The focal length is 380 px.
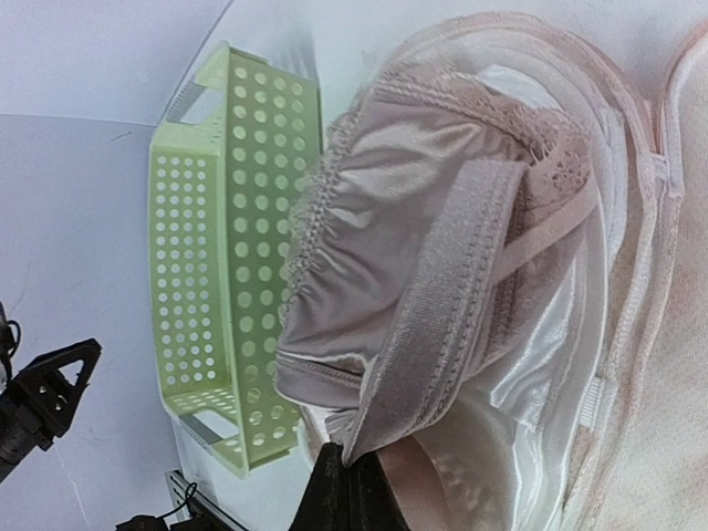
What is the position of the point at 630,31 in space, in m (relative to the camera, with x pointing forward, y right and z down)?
(0.112, 0.125, -0.104)

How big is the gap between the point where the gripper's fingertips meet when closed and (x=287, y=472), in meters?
0.28

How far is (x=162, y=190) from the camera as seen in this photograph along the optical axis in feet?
1.21

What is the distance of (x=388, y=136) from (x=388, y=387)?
10.1 centimetres

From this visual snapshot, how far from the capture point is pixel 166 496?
1.972ft

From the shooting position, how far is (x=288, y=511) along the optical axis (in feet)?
1.08

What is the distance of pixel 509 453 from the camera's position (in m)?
0.13

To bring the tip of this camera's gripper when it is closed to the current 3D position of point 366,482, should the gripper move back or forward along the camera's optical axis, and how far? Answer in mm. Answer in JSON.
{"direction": "back", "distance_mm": 22}

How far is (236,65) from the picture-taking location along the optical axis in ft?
0.72

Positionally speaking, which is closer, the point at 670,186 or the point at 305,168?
the point at 670,186

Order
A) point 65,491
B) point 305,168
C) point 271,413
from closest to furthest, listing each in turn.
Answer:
point 271,413, point 305,168, point 65,491

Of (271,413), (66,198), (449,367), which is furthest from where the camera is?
(66,198)

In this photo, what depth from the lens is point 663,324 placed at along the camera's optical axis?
113mm

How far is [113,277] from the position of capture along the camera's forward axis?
64.3 centimetres

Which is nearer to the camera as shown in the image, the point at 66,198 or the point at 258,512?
the point at 258,512

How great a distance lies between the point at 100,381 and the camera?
581 mm

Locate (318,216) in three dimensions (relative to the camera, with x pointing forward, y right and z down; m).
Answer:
(0.166, -0.012, -0.022)

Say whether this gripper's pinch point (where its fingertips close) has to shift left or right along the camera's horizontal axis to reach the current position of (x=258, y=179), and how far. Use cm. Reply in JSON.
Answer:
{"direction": "left", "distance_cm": 5.6}

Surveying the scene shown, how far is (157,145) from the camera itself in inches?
14.25

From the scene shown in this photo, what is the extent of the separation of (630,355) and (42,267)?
806mm

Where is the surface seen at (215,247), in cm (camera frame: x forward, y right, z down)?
(40.5, -14.5, -2.1)

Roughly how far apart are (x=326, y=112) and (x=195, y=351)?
27.7 centimetres

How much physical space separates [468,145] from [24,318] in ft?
2.44

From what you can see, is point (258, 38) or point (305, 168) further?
point (258, 38)

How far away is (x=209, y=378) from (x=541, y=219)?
37.1 cm

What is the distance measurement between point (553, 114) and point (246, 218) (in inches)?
6.87

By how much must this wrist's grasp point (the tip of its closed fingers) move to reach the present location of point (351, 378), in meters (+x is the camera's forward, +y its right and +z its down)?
(0.042, 0.001, -0.010)
